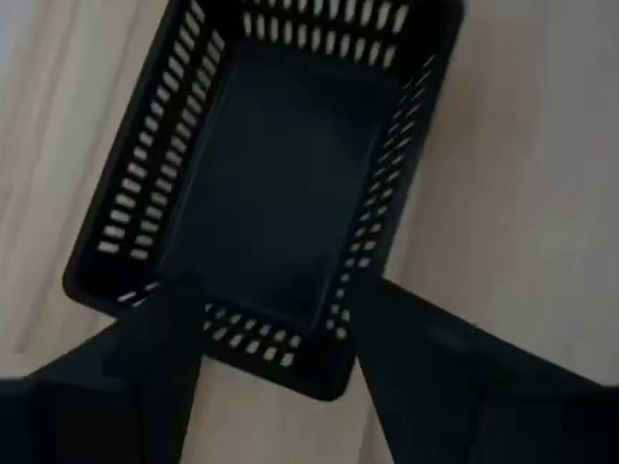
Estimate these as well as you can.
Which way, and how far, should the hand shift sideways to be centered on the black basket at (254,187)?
left by 0.5 cm
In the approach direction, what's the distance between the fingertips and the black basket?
11.8 cm
